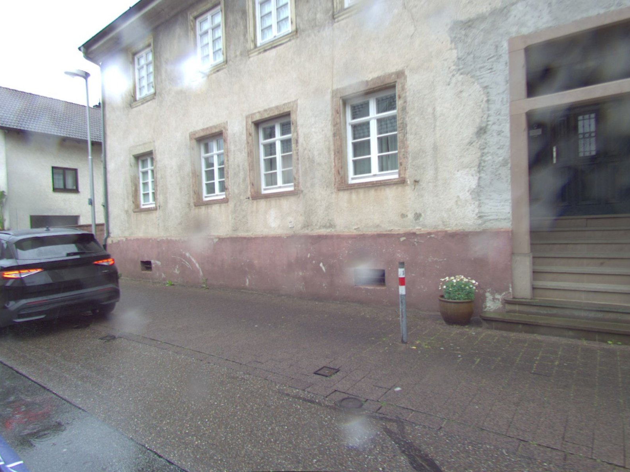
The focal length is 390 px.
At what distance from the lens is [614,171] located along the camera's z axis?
6149 mm

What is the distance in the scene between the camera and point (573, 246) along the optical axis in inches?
231

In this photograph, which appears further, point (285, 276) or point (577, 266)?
point (285, 276)

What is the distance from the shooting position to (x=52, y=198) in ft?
65.6

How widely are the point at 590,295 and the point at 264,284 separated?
5.33 m

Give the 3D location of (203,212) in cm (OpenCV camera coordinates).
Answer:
(-261, -52, 910)

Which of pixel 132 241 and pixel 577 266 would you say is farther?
pixel 132 241

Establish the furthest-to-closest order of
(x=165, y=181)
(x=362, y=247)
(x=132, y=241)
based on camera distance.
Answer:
(x=132, y=241) → (x=165, y=181) → (x=362, y=247)

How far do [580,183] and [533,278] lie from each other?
2.32 metres

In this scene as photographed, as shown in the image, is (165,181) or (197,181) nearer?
(197,181)

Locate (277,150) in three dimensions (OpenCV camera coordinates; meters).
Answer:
(-0.83, -1.83, 8.58)

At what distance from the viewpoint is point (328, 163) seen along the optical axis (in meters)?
6.95

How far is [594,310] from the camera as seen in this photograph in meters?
4.77

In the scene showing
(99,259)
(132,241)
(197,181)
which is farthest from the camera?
(132,241)

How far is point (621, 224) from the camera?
588 cm

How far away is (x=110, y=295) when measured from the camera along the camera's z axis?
5787 millimetres

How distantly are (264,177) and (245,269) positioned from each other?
75.8 inches

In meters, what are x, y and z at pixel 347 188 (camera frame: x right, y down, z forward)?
(0.55, -0.79, 6.80)

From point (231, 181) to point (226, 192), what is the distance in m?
1.21

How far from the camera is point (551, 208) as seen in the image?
668 cm

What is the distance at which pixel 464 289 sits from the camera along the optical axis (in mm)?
5347

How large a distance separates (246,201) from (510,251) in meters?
5.06

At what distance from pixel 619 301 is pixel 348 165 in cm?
414
